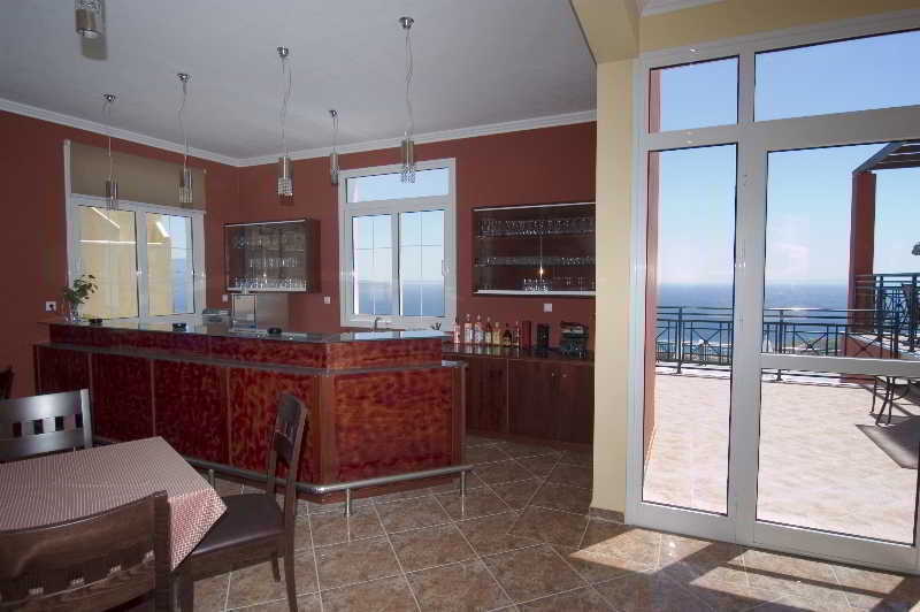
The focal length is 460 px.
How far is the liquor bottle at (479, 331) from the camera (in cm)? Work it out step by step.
Edge pixels: (477, 315), (478, 344)
Real size ≈ 30.6 cm
Apparent size = √((478 - 477)² + (344 - 315)²) = 29 px
Distance = focal length · real size / apparent size = 460 · 30.6 / 29 = 485.4 cm
